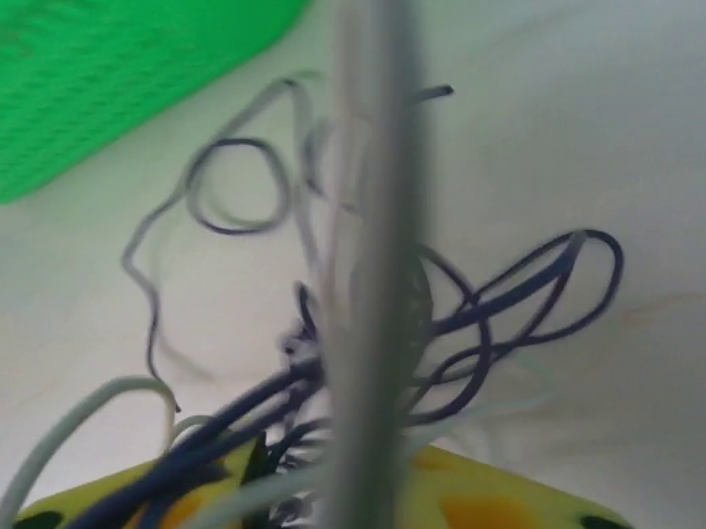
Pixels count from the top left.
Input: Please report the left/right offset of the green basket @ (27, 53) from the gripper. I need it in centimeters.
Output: Around 7.2 cm left.
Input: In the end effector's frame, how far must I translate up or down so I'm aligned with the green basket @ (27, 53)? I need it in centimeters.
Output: Move the gripper 6.1 cm up.
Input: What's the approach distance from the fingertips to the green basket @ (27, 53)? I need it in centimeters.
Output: Roughly 7.1 cm.
